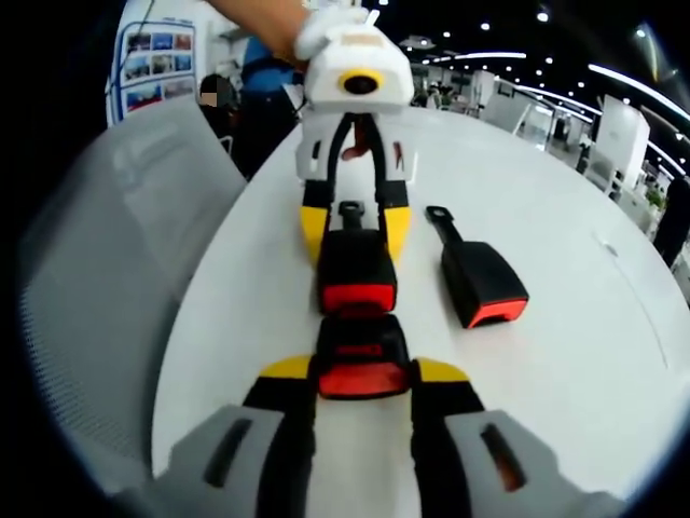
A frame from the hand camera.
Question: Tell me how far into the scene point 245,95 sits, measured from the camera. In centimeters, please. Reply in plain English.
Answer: Point 245,95 sits about 83.9 cm away.

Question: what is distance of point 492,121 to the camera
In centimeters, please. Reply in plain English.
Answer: That's 114.5 cm.

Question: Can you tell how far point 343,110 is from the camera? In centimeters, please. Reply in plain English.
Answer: 14.9 cm.

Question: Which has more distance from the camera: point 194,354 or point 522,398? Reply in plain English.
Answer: My answer is point 194,354.

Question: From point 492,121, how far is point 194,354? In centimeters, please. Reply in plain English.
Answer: That's roughly 181.3 cm.

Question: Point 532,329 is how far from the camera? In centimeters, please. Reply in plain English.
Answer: Close to 13.8 cm.

